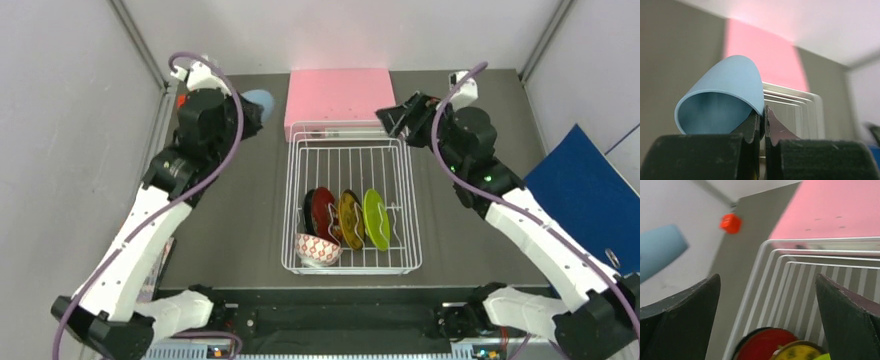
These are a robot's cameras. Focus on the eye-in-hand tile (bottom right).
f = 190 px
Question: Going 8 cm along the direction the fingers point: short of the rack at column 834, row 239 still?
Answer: Yep.

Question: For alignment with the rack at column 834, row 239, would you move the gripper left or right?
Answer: Right.

